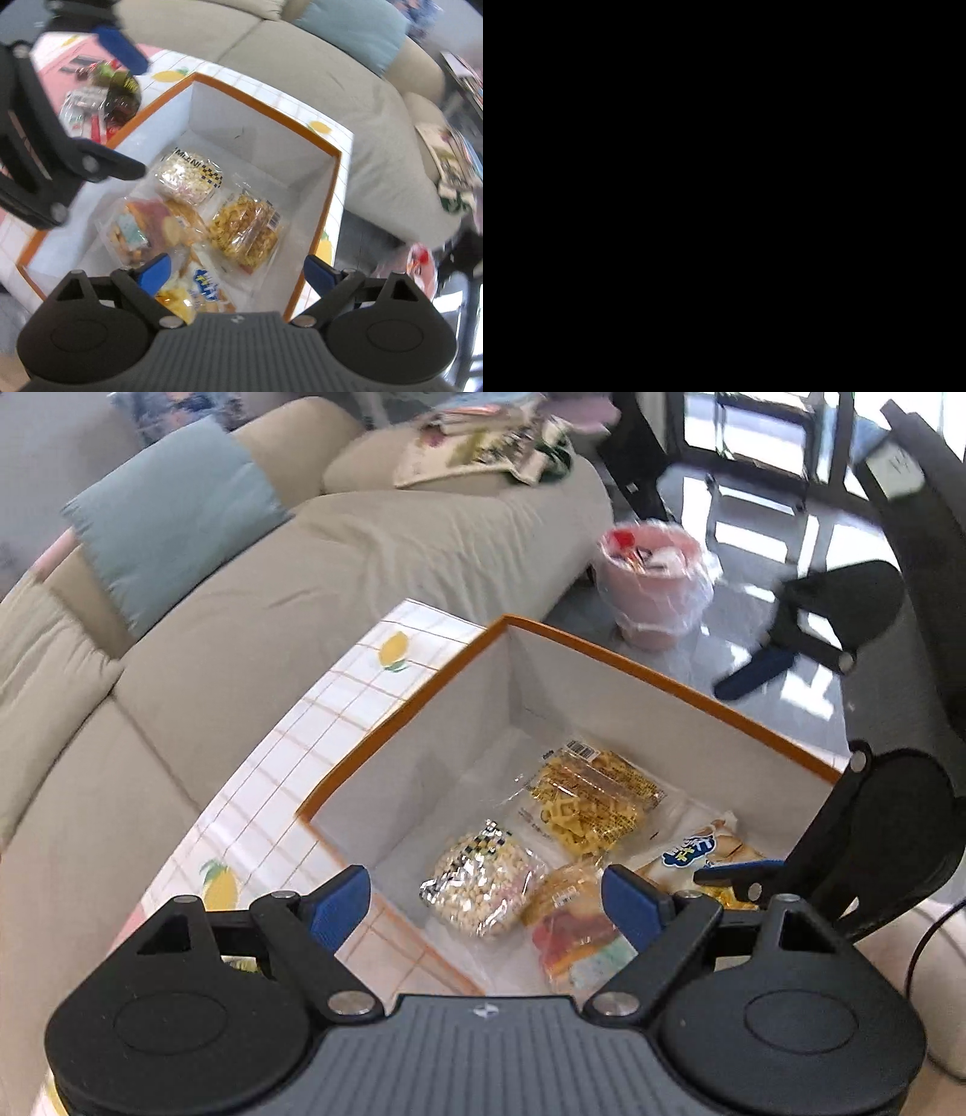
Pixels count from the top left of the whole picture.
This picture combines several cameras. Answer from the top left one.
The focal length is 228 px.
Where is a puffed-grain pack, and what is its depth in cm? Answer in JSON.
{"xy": [188, 178], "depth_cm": 28.7}
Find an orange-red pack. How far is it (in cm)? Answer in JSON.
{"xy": [148, 226], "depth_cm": 21.7}
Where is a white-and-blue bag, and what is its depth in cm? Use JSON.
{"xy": [202, 291], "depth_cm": 20.2}
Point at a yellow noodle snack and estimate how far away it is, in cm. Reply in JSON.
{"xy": [246, 231], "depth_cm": 26.7}
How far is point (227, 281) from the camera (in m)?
0.26
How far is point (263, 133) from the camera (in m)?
0.29
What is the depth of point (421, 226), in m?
0.59
